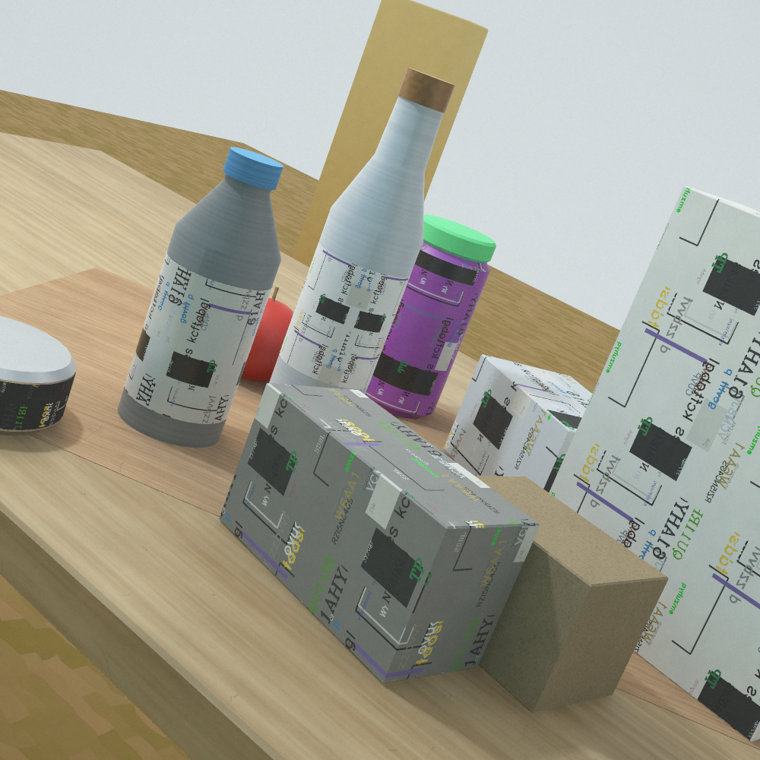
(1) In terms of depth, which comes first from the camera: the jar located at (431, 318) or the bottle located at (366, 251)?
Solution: The bottle
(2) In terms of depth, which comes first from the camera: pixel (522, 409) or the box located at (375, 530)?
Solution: The box located at (375, 530)
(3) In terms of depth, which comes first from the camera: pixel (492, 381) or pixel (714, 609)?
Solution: Pixel (714, 609)
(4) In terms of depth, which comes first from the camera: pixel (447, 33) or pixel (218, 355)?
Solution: Pixel (218, 355)
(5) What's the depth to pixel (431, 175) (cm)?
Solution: ~370.4 cm
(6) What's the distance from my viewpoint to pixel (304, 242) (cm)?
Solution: ~391.3 cm
